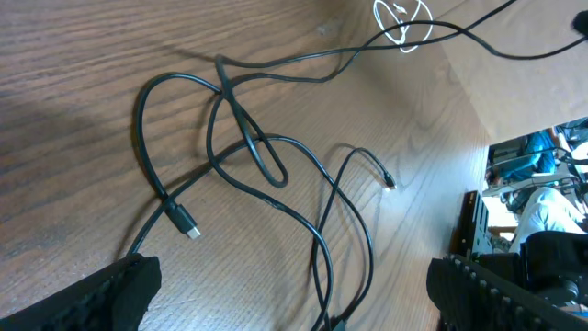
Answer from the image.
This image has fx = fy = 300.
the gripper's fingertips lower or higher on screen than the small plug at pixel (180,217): Lower.
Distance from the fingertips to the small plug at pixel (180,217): 149 millimeters.
